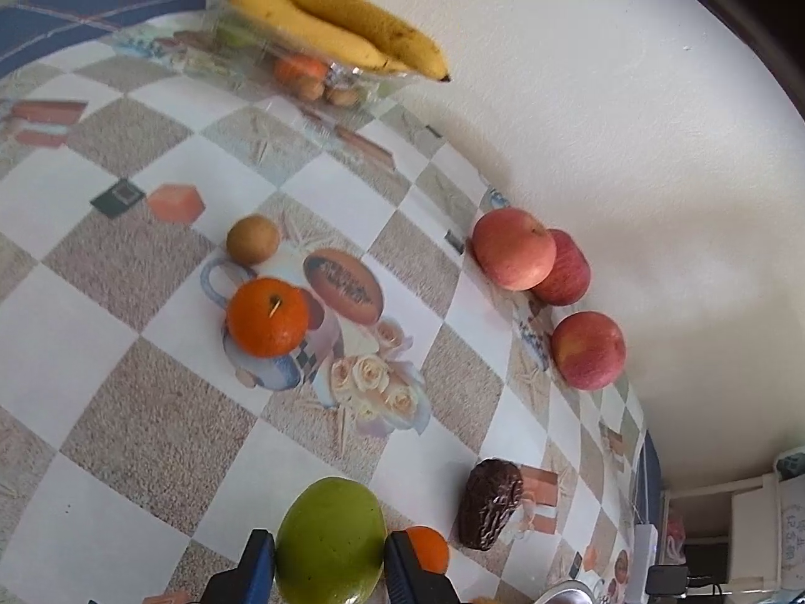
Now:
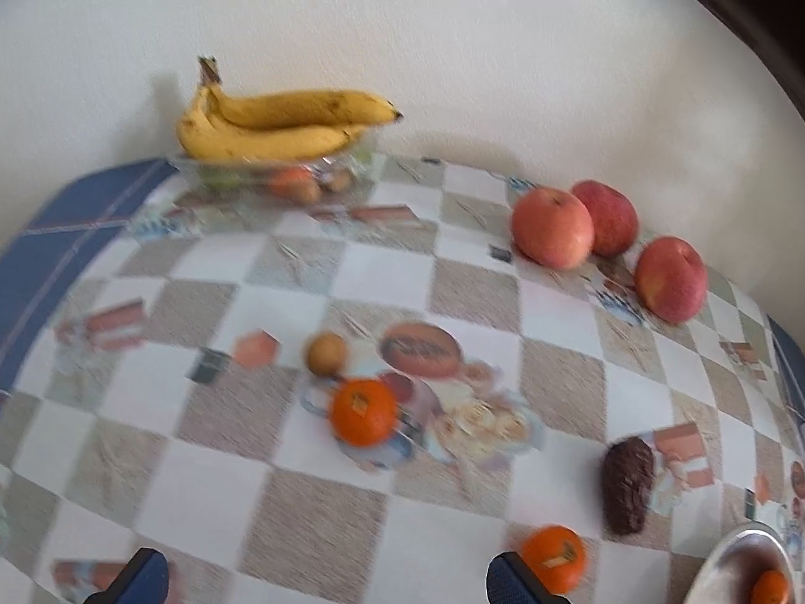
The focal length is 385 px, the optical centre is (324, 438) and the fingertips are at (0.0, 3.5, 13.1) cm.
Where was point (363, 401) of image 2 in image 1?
[275, 304]
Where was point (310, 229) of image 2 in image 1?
[293, 120]
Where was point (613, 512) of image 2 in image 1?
[468, 522]
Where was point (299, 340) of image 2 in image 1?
[228, 215]
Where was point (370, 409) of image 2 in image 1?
[281, 316]
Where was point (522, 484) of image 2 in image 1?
[389, 460]
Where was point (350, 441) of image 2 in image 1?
[240, 342]
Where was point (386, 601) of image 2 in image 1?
[222, 537]
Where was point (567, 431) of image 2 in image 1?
[448, 428]
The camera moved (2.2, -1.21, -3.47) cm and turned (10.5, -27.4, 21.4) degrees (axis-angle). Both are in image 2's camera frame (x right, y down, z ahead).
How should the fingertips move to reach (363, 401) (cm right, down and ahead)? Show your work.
In image 1: (275, 304)
Lens distortion: small
With the camera's turn undone = (275, 304) rotated by (-10.5, 27.4, -21.4) degrees = (426, 368)
Disparity in x = 426 − 363 = 63 px
Pixels from centre = 426 − 324 = 102 px
Depth = (focal length × move right − pixels from centre × move ahead) ÷ disparity = (385 × 2.2 − 102 × (-3.47)) ÷ 63 = (847 − (-353.94)) ÷ 63 = 1200.94 ÷ 63 = 19.1 cm
Right of the camera = (x − centre x) × depth ÷ focal length = (363 − 324) × 19.1 ÷ 385 = 1.9 cm
Down from the camera = (y − centre y) × depth ÷ focal length = (401 − 438) × 19.1 ÷ 385 = -1.8 cm
Offset = (right, down, depth) − fingertips = (1.9, -1.8, 19.1) − (0.0, 3.5, 13.1) = (1.9, -5.3, 6.0) cm
Between the fingers? no
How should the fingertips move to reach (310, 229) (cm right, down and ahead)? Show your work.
In image 1: (293, 120)
Lens distortion: too large to triangulate
Depth ≈ 29.1 cm
Right of the camera ≈ -1.1 cm
Down from the camera ≈ -17.7 cm
Offset = (right, down, depth) − fingertips = (-1.1, -17.7, 29.1) − (0.0, 3.5, 13.1) = (-1.1, -21.2, 16.0) cm
Between the fingers? no
